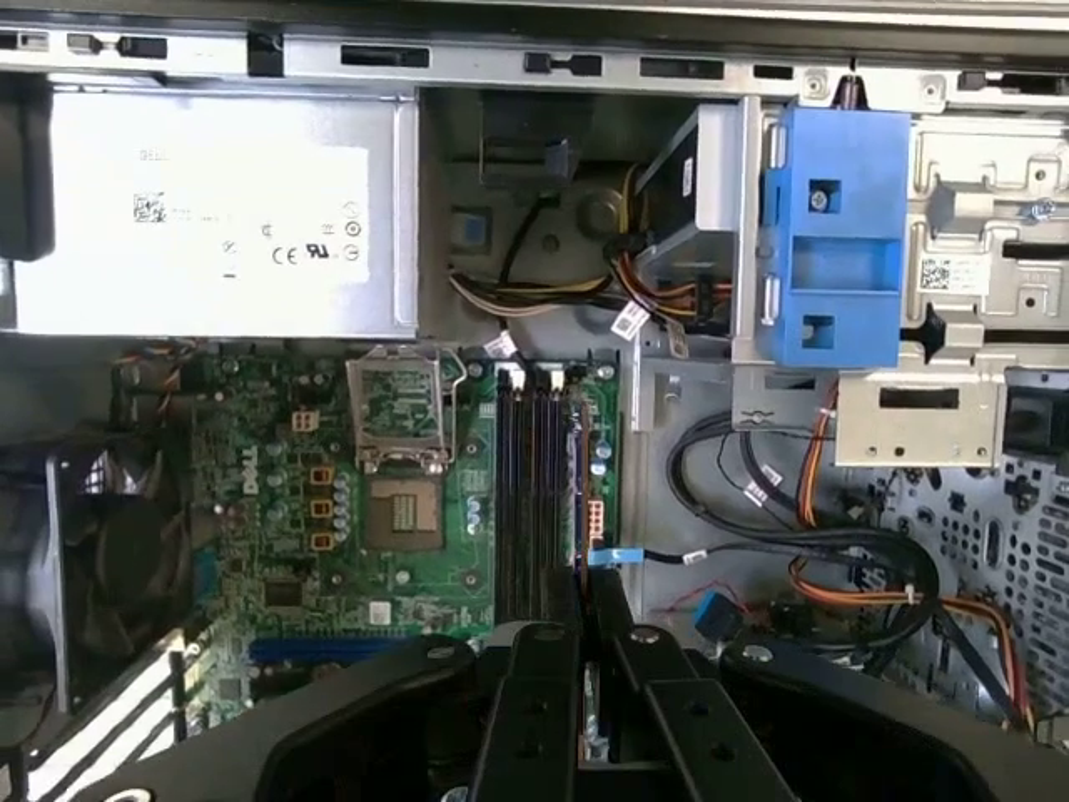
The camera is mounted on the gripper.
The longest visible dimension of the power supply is 11.0 cm.
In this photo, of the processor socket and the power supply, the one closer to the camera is the power supply.
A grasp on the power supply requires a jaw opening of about 7.5 cm.
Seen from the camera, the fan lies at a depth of 23.6 cm.
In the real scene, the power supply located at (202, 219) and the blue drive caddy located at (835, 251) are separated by 20.8 cm, point to point.
